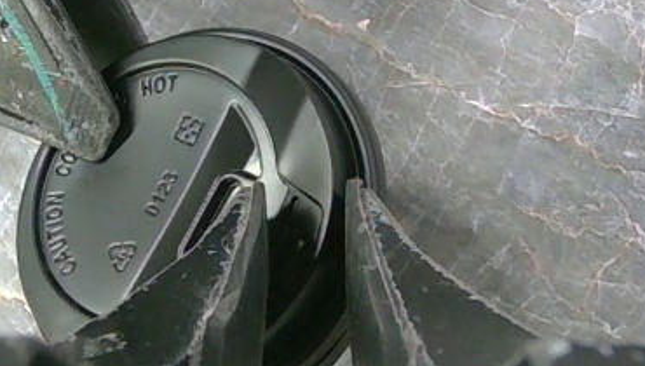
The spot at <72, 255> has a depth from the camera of 0.17 m.
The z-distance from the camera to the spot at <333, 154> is 0.15 m.
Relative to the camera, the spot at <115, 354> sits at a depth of 0.07 m.
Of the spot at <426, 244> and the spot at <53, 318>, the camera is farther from the spot at <426, 244>.
